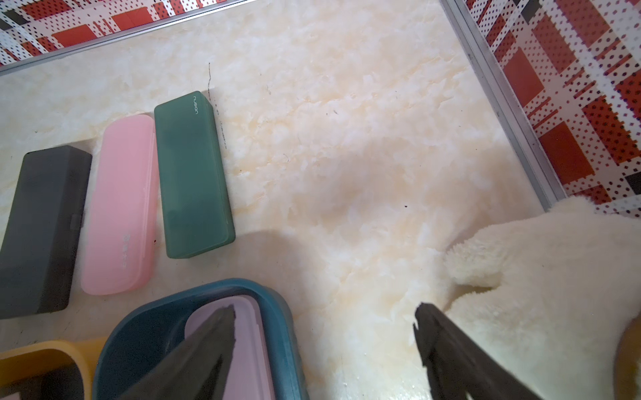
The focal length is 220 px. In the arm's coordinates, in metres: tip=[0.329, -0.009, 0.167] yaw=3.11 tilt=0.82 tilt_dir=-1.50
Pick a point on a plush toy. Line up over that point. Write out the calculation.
Plush toy: at (557, 264)
Going straight down, the gripper lands at: (341, 301)
Offset right in the image ≈ 0.147 m
Offset up in the image ≈ 0.030 m
Image right, in the arm's axes = (cos(yaw), sin(yaw)) = (cos(3.11), sin(3.11)) = (-1.000, 0.032)
Image up, in the arm's axes = (-sin(yaw), cos(yaw)) = (-0.032, -1.000)
Move = offset right * image right + offset up * image up = 0.147 * (-1.000, 0.032) + 0.030 * (-0.032, -1.000) = (-0.148, -0.025) m
Goal = tip + move = (0.329, -0.009) + (-0.148, -0.025) = (0.181, -0.034) m
Length of the move = sqrt((-0.148)^2 + (-0.025)^2) = 0.150 m
Lined up before the move (within 0.02 m)? 0.150 >= 0.02, so no
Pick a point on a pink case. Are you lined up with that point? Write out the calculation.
Pink case: at (119, 247)
Going straight down, the gripper lands at: (341, 301)
Offset right in the image ≈ -0.267 m
Offset up in the image ≈ 0.052 m
Image right, in the arm's axes = (cos(yaw), sin(yaw)) = (cos(3.11), sin(3.11)) = (-1.000, 0.032)
Image up, in the arm's axes = (-sin(yaw), cos(yaw)) = (-0.032, -1.000)
Move = offset right * image right + offset up * image up = -0.267 * (-1.000, 0.032) + 0.052 * (-0.032, -1.000) = (0.265, -0.061) m
Goal = tip + move = (0.329, -0.009) + (0.265, -0.061) = (0.594, -0.070) m
Length of the move = sqrt(0.265^2 + (-0.061)^2) = 0.272 m
Lined up (within 0.02 m)? 0.272 >= 0.02, so no
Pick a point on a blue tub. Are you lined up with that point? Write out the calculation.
Blue tub: at (150, 332)
Going straight down, the gripper lands at: (341, 301)
Offset right in the image ≈ -0.190 m
Offset up in the image ≈ -0.028 m
Image right, in the arm's axes = (cos(yaw), sin(yaw)) = (cos(3.11), sin(3.11)) = (-1.000, 0.032)
Image up, in the arm's axes = (-sin(yaw), cos(yaw)) = (-0.032, -1.000)
Move = offset right * image right + offset up * image up = -0.190 * (-1.000, 0.032) + (-0.028) * (-0.032, -1.000) = (0.191, 0.022) m
Goal = tip + move = (0.329, -0.009) + (0.191, 0.022) = (0.520, 0.013) m
Length of the move = sqrt(0.191^2 + 0.022^2) = 0.192 m
Lined up (within 0.02 m)? 0.192 >= 0.02, so no
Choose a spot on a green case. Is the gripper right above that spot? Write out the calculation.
Green case: at (197, 210)
Going straight down, the gripper lands at: (341, 301)
Offset right in the image ≈ -0.169 m
Offset up in the image ≈ 0.092 m
Image right, in the arm's axes = (cos(yaw), sin(yaw)) = (cos(3.11), sin(3.11)) = (-1.000, 0.032)
Image up, in the arm's axes = (-sin(yaw), cos(yaw)) = (-0.032, -1.000)
Move = offset right * image right + offset up * image up = -0.169 * (-1.000, 0.032) + 0.092 * (-0.032, -1.000) = (0.166, -0.097) m
Goal = tip + move = (0.329, -0.009) + (0.166, -0.097) = (0.495, -0.106) m
Length of the move = sqrt(0.166^2 + (-0.097)^2) = 0.192 m
Lined up (within 0.02 m)? 0.192 >= 0.02, so no
